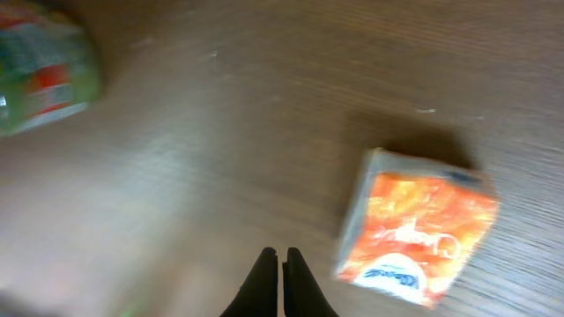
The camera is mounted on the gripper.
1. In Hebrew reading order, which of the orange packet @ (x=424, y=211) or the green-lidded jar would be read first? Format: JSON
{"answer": "the orange packet"}
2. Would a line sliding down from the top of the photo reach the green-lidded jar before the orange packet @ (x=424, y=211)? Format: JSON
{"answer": "yes"}
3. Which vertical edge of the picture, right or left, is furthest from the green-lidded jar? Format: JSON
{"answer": "right"}
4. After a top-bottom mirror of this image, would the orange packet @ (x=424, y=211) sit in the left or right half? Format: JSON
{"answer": "right"}
